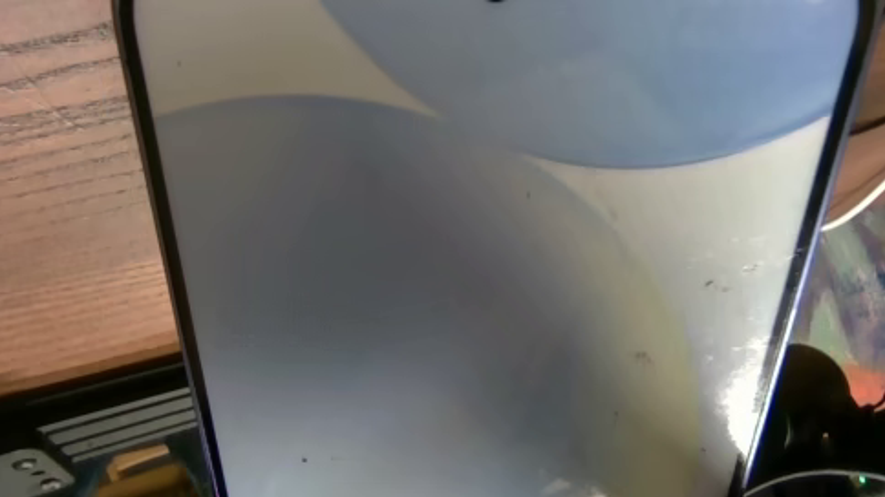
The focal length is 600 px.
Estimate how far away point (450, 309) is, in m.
0.072
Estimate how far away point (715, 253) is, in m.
0.071
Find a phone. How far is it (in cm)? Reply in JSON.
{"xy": [489, 192], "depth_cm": 6.6}
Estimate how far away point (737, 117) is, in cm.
6.4
